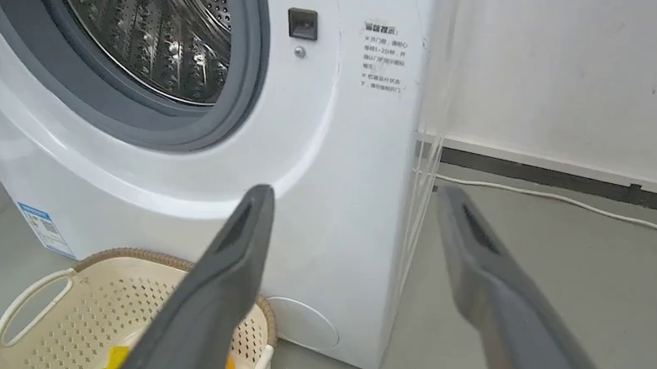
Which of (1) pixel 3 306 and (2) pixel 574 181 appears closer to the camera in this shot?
(1) pixel 3 306

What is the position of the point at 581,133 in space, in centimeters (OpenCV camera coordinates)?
(49.5, -10.1, 77.7)

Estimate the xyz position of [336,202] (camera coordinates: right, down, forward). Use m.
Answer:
(0.008, 0.016, 0.378)

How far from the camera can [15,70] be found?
19.07 inches

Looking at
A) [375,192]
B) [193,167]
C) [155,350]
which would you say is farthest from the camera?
[193,167]

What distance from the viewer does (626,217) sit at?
2.610 ft

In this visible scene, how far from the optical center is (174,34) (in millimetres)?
489

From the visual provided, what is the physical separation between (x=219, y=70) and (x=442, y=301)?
497mm

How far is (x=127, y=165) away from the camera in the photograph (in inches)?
20.01

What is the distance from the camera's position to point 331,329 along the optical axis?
52.9 centimetres

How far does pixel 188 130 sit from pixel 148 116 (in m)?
0.101

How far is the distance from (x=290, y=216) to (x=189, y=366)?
35.0 centimetres

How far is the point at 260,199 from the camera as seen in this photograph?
0.103 metres

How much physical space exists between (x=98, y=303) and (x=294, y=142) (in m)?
0.410

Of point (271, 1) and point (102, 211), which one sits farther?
point (102, 211)

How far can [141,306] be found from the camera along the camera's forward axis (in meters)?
0.620

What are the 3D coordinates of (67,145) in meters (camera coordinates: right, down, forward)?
(-0.333, -0.050, 0.532)

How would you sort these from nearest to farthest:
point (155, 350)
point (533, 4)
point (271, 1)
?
point (155, 350), point (271, 1), point (533, 4)

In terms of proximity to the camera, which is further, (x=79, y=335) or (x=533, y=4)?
(x=533, y=4)

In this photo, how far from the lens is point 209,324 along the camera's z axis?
0.074 meters

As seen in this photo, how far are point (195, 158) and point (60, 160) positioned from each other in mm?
210

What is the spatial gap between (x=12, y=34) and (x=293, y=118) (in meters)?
0.338

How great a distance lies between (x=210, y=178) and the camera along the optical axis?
1.518 feet
